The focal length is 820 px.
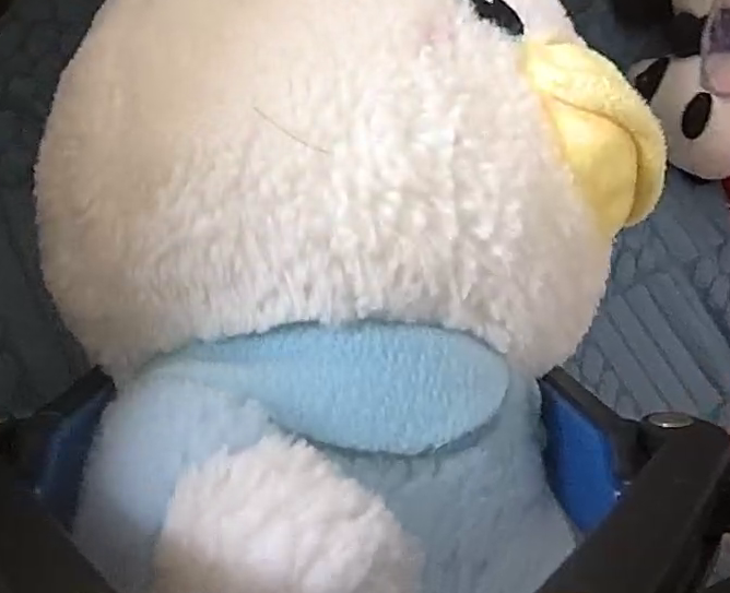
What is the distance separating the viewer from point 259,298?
10.5 centimetres

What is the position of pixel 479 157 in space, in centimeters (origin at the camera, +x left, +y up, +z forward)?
(-1.5, 1.8, 10.7)

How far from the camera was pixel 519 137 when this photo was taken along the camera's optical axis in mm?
109

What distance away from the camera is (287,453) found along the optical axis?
0.10 m

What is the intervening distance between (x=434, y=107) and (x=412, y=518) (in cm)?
5.3

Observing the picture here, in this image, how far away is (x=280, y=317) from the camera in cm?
10.5

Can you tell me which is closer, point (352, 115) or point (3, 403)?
point (352, 115)

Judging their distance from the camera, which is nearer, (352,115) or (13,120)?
(352,115)

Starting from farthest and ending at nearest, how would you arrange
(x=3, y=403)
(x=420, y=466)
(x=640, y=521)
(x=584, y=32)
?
1. (x=584, y=32)
2. (x=3, y=403)
3. (x=420, y=466)
4. (x=640, y=521)

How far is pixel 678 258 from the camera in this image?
1.086ft

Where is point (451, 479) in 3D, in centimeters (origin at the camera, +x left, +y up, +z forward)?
(-1.1, -2.4, 10.5)

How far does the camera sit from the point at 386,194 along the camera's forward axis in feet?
0.34

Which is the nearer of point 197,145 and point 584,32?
point 197,145

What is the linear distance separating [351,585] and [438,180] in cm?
5.2

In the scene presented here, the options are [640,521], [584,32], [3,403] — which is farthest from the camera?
[584,32]

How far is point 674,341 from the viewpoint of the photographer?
312 mm

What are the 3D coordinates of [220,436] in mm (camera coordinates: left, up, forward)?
(18, -18, 101)

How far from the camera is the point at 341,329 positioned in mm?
105

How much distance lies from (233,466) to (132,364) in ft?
0.08

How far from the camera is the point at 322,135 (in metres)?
0.10

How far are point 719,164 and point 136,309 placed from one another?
0.942 feet

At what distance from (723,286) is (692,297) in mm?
23
